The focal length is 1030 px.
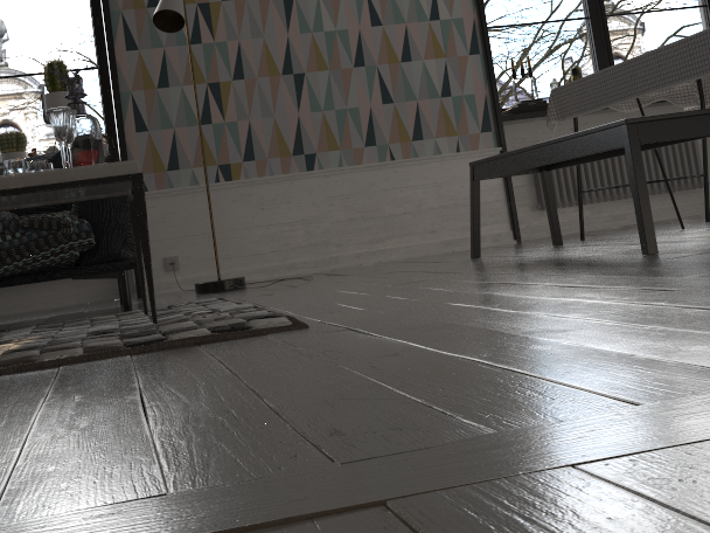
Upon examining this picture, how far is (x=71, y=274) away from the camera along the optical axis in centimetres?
421

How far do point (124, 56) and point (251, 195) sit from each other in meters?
1.11

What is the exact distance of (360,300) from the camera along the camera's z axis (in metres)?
3.15

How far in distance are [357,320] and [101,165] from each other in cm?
105

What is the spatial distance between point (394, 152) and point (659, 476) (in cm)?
555

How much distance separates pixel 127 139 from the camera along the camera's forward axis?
19.4 ft

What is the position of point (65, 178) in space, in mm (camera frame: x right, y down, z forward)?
(-850, -256, 2990)

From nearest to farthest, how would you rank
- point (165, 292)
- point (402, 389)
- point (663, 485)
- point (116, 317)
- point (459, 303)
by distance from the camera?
point (663, 485) < point (402, 389) < point (459, 303) < point (116, 317) < point (165, 292)

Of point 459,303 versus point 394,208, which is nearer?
point 459,303

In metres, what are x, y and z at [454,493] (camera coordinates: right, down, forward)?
(0.08, 0.17, 0.83)

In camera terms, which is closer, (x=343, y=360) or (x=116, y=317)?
(x=343, y=360)

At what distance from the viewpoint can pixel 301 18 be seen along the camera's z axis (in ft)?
20.2

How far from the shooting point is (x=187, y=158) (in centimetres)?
599

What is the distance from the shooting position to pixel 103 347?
2.41 meters

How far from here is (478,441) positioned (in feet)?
3.29

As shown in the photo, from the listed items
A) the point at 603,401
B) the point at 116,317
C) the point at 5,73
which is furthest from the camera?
the point at 5,73

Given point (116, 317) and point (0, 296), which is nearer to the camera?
point (116, 317)

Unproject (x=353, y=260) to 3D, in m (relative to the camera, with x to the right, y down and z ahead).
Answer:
(-0.01, -0.04, 6.21)

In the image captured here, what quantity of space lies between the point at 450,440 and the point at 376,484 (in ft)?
0.52

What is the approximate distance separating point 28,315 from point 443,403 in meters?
4.74

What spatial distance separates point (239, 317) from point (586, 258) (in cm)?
150

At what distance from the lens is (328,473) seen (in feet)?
3.11

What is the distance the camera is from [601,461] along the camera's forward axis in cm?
87
